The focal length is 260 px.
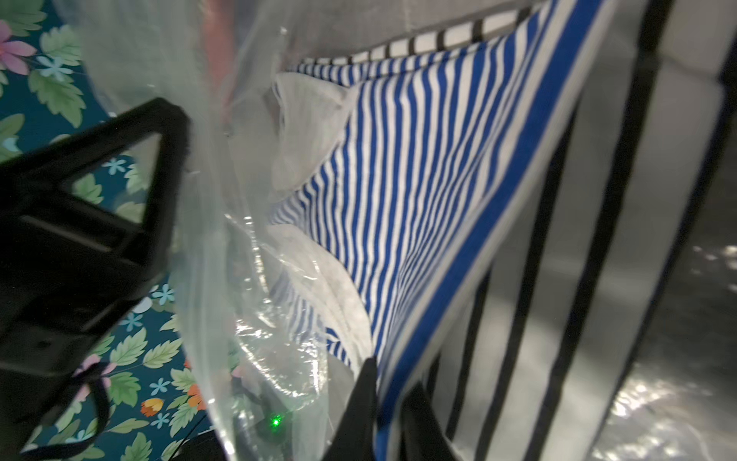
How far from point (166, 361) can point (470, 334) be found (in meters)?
0.71

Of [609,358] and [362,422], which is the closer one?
[362,422]

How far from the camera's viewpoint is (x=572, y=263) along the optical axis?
0.10 metres

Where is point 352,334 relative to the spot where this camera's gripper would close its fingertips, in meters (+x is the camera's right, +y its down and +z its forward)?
(-0.018, 0.026, 0.100)

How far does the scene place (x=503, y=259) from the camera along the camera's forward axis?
0.377 feet

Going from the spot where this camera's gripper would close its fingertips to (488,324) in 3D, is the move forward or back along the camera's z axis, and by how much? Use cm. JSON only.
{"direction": "forward", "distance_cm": 2.9}

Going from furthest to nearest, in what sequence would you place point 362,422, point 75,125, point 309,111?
point 75,125 > point 309,111 > point 362,422

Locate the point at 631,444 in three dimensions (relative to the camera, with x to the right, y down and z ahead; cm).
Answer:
(9.0, 7.2, 9.1)

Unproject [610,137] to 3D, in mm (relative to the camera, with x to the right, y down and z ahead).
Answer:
(74, -26, 81)

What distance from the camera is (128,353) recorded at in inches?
20.68

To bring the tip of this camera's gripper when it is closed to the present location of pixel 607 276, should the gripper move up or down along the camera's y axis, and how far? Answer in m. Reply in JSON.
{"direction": "up", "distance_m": 0.034}

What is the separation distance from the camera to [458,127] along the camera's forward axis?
117mm

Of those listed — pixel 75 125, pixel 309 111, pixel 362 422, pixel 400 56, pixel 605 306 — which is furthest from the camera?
pixel 75 125

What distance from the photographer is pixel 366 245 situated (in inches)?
6.83

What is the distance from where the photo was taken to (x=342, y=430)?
0.07 meters

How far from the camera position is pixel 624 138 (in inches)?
3.11

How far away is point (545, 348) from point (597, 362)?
1.7 cm

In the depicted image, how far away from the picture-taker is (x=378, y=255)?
16.8cm

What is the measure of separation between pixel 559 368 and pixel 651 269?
49mm

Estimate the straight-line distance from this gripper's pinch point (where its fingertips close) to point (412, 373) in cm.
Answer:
1.5

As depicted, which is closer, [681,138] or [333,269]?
[681,138]

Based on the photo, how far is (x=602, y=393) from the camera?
95 millimetres

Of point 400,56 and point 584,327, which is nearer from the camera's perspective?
point 584,327

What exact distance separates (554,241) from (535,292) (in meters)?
0.02

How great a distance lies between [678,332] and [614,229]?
0.109 feet

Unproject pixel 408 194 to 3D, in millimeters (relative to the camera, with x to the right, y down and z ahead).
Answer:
(19, -17, 144)
